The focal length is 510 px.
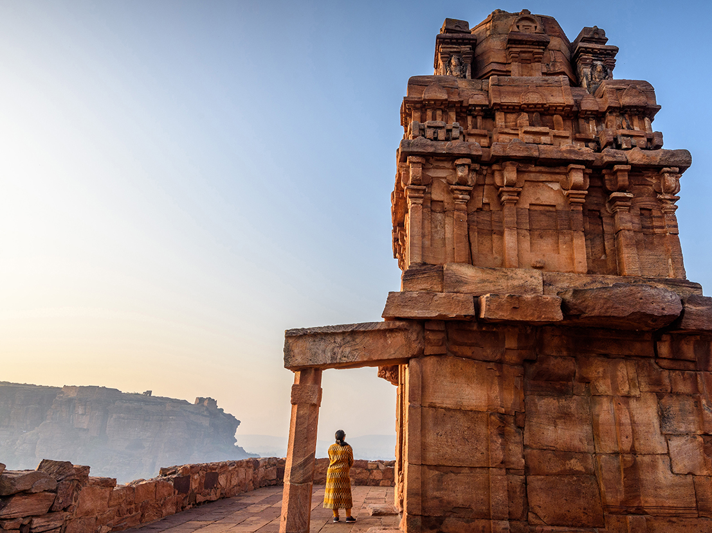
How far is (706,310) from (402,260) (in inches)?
213

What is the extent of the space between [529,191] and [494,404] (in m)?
2.96

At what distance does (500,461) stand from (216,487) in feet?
23.6

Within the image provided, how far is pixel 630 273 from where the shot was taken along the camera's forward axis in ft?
20.9

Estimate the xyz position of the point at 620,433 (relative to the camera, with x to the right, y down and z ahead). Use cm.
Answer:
(279, 176, 539)

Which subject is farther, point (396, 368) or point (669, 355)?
point (396, 368)

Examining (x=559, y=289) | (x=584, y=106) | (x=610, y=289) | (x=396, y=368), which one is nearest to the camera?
(x=610, y=289)

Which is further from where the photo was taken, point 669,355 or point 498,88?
point 498,88

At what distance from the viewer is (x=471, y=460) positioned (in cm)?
524

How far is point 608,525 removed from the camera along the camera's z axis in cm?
513

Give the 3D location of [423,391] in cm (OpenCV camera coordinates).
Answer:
(72, 133, 543)

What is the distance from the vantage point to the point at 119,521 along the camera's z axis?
7061 mm

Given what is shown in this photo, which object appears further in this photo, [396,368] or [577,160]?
[396,368]

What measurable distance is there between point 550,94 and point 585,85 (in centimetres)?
101

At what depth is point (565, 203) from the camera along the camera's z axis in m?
6.79

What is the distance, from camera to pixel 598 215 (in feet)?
22.4

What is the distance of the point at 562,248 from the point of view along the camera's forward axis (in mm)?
6542

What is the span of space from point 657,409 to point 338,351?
11.4 feet

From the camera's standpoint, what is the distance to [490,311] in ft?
17.3

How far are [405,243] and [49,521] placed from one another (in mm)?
6146

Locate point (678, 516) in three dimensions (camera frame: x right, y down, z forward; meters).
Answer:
(3.25, 2.52, 5.15)

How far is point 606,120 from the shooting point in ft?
23.7

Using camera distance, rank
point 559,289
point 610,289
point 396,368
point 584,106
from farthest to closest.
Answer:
point 396,368
point 584,106
point 559,289
point 610,289
